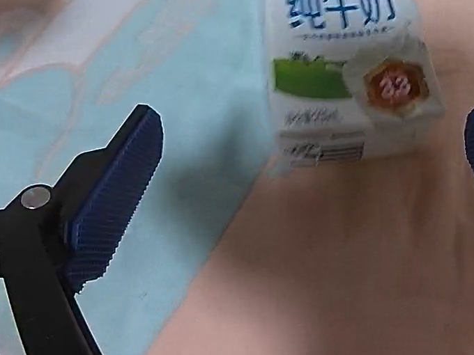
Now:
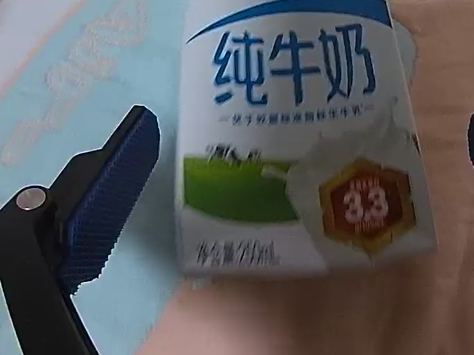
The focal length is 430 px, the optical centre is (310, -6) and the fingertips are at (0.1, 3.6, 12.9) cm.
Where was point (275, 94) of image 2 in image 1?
[329, 22]
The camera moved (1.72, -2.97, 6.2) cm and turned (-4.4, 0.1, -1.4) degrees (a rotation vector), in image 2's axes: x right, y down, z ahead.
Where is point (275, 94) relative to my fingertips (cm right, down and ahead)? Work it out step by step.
Same point in image 1: (329, 22)
Lens distortion: small
With the camera's turn undone = (329, 22) rotated by (4.4, -0.1, 1.4) degrees = (328, -11)
Disparity in y = -11 − 94 = -105 px
Pixels from centre = -11 − (-6) = -5 px
Depth = (focal length × move down − pixels from centre × move ahead) / disparity = (430 × (-2.97) − (-5) × 6.2) / (-105) = (-1277.1 − (-31)) / (-105) = -1246.1 / (-105) = 11.9 cm
Right of the camera = (x − centre x) × depth / focal length = (275 − 310) × 11.9 / 430 = -1.0 cm
Down from the camera = (y − centre y) × depth / focal length = (94 − (-6)) × 11.9 / 430 = 2.8 cm
Offset = (right, down, depth) − fingertips = (-1.0, 2.8, 11.9) − (0.1, 3.6, 12.9) = (-1.1, -0.8, -1.0) cm
Between the fingers? maybe
